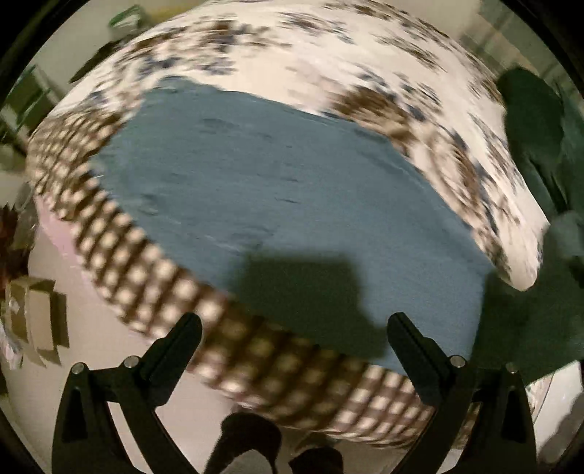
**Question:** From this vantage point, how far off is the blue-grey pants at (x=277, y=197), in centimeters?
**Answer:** 19.8 centimeters

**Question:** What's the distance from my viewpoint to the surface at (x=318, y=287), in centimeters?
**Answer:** 18.5 centimeters

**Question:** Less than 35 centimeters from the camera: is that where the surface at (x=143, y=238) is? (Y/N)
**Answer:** Y

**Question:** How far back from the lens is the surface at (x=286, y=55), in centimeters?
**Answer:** 25.5 centimeters

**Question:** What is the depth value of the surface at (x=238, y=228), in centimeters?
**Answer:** 18.6 centimeters

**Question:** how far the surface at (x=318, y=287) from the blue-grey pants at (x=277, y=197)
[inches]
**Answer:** 3.4 inches

